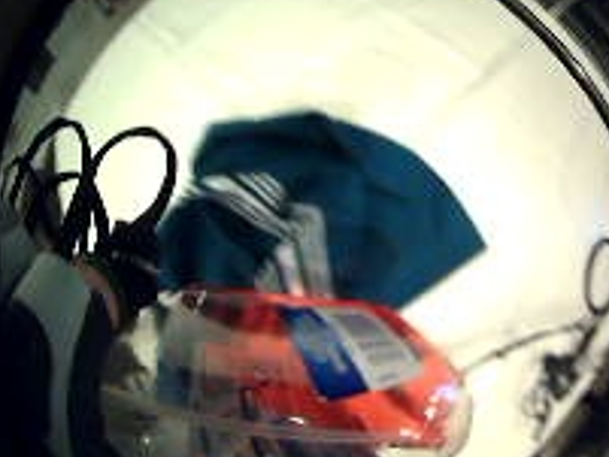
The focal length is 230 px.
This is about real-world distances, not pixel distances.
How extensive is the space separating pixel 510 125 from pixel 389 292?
12.18 inches

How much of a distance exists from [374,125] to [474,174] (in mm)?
148

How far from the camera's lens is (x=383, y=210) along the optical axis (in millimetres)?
253

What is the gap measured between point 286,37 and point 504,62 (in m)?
0.366

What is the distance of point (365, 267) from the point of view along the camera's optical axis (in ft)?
0.842

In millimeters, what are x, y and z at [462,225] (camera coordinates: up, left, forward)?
(4, -192, 239)

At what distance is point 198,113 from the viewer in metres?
0.296

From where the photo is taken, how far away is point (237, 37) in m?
0.289

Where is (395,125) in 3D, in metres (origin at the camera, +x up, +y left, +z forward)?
(0.131, -0.108, 0.256)

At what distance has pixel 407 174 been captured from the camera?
0.248m

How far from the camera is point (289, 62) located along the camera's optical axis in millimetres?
277

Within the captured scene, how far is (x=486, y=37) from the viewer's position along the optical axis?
23.5 cm

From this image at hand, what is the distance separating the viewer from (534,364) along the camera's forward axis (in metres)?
0.208

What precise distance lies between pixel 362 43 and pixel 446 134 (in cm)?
18.2

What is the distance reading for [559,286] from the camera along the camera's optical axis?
20.8 centimetres

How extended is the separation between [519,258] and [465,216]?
0.115 meters

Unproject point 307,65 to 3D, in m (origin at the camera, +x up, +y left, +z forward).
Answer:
(0.222, 0.007, 0.273)

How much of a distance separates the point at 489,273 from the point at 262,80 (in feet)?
1.332
